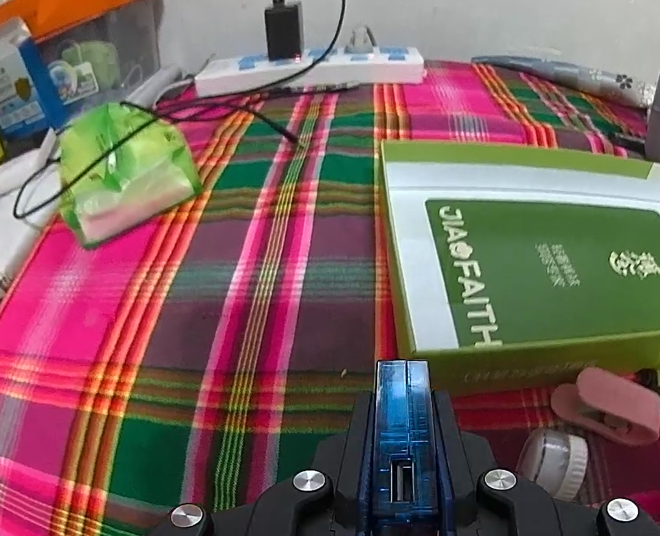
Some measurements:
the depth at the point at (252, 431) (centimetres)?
14.7 cm.
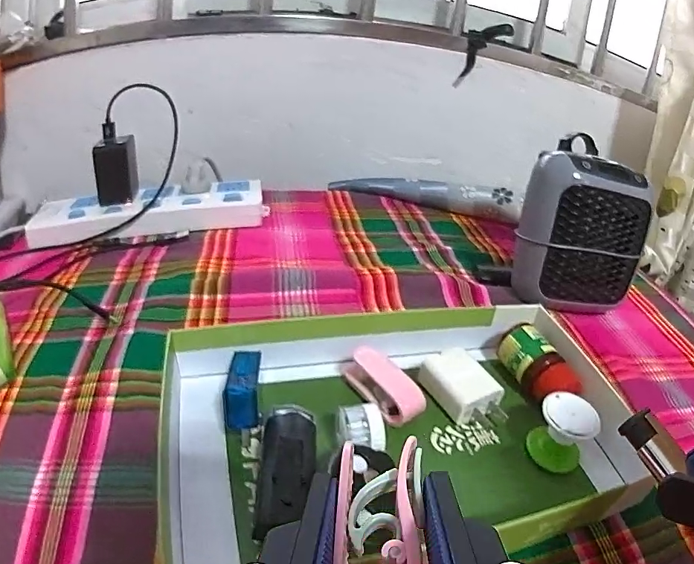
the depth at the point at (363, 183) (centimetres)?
55.1 cm.
